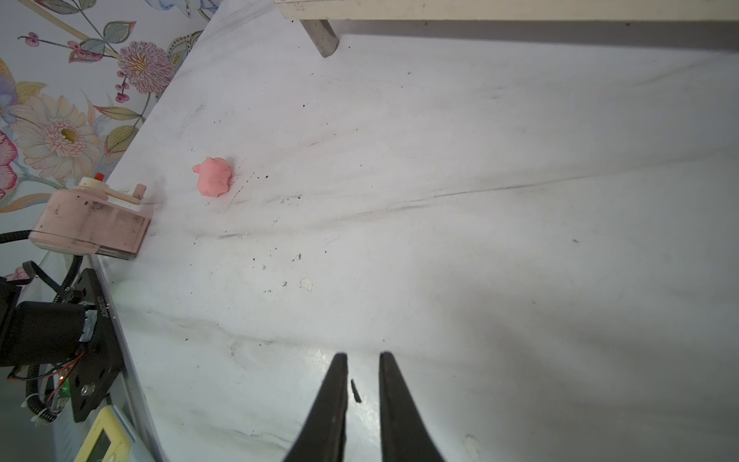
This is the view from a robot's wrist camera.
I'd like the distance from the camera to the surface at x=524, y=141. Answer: The depth is 6.5 in.
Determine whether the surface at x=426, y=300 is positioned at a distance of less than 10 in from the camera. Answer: Yes
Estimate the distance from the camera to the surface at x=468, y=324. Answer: I'd say 5.8 in.
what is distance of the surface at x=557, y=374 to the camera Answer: Roughly 4.9 in from the viewpoint.
